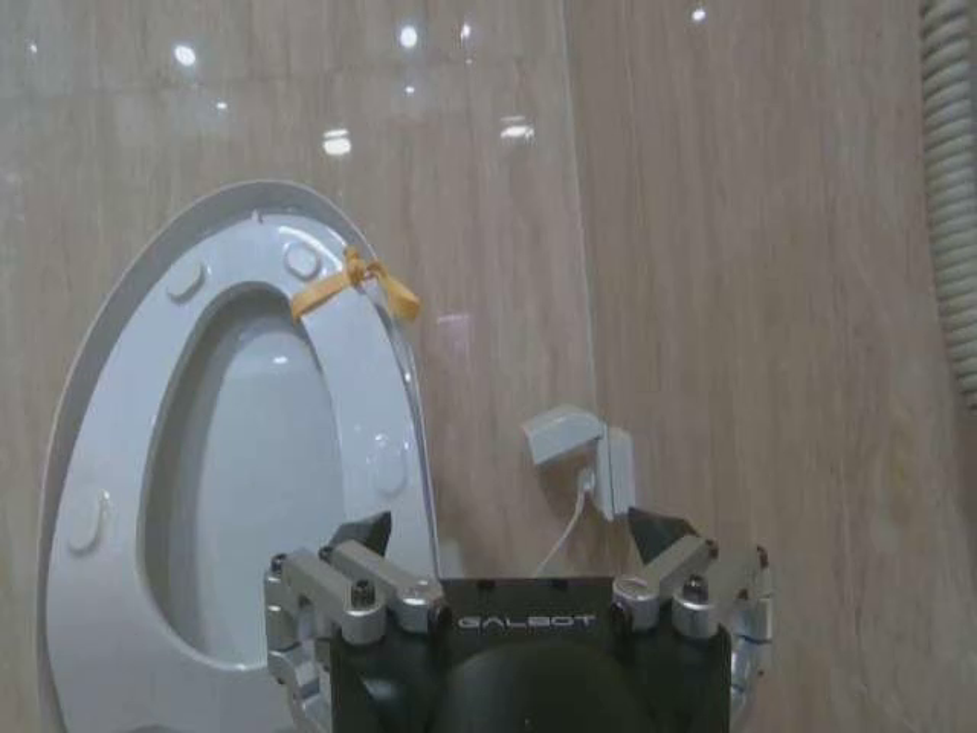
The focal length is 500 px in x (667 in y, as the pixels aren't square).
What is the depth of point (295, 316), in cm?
54.1
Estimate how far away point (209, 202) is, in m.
0.59
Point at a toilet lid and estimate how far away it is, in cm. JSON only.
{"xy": [225, 431], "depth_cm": 55.6}
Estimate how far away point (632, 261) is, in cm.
76.4
